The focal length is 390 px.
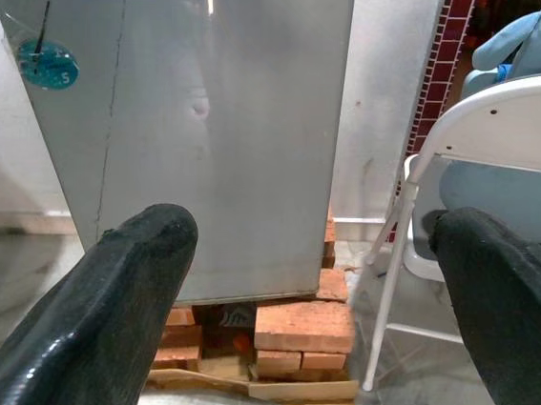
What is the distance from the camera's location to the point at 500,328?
72 mm

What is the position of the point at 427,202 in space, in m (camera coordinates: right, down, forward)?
(0.294, 0.000, 0.714)

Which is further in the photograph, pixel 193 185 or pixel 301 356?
pixel 301 356

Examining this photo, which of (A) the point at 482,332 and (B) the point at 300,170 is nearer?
(A) the point at 482,332

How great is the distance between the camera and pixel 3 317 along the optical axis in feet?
3.284

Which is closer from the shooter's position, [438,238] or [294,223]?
[438,238]

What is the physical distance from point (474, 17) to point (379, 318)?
32.23 inches

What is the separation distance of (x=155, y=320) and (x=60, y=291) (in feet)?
0.071

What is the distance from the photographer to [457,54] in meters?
0.903

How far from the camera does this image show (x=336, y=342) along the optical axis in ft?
2.557

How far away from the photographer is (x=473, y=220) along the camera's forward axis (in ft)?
0.285

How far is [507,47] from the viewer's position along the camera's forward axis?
1.568ft

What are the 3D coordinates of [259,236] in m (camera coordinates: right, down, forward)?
(-0.020, 0.062, 0.708)

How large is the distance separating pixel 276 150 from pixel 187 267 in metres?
0.515

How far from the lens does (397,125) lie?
1036 millimetres

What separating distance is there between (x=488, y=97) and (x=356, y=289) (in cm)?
71.7

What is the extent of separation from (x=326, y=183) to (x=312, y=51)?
8.69 inches

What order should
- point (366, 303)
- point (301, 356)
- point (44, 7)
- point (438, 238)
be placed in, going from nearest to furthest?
point (438, 238), point (44, 7), point (301, 356), point (366, 303)

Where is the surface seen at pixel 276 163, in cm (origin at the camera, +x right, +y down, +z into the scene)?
(1.0, -6.2, 61.7)

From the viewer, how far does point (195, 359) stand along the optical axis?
85.2 centimetres

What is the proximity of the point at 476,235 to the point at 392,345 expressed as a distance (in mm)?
966

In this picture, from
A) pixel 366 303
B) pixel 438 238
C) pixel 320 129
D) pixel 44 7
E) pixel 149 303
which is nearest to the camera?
pixel 149 303

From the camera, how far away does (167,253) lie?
0.082 meters
